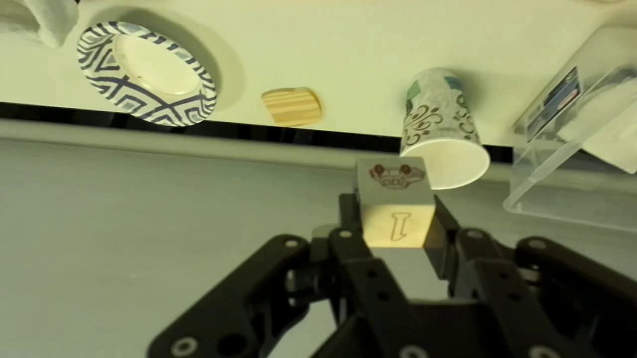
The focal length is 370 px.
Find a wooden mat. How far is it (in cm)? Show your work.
Position in the image: (292, 107)
Edge pixels: (267, 108), (321, 105)
Span in pixels = sqrt((321 - 267)**2 + (108 - 105)**2) = 54 px
Actual span ~ 7.2 cm
Distance from the camera = focal length * actual span / span in pixels = 370 * 7.2 / 54 = 49.3 cm
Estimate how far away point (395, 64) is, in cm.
40.2
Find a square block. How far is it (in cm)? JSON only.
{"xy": [396, 201], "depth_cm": 14.4}
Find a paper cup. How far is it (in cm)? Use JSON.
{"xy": [438, 112], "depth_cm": 35.5}
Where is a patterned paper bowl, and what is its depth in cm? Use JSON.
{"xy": [154, 69], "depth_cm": 44.5}
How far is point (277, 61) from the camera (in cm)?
41.6
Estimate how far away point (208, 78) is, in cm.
40.3
